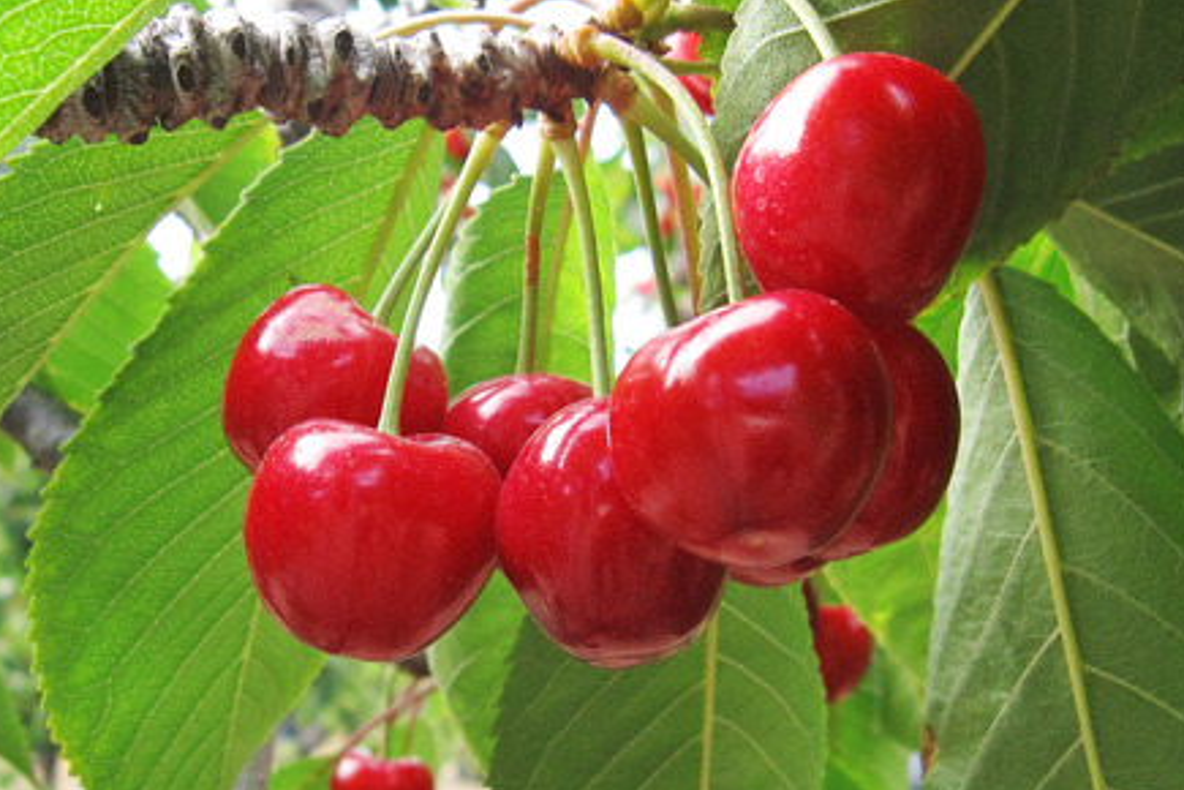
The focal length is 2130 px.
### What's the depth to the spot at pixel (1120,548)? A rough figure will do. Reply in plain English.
Roughly 255 millimeters.

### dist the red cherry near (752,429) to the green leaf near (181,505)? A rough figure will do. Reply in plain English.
Approximately 105 millimeters.

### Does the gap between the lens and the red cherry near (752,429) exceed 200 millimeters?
No.

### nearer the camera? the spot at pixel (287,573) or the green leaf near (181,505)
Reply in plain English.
The closer one is the spot at pixel (287,573).

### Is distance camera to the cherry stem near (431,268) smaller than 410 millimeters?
Yes.

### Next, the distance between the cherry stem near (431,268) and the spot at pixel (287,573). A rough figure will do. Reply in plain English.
Around 40 millimeters, point to point.

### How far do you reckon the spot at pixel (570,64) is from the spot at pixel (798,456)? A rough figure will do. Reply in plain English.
It comes to 69 millimeters.

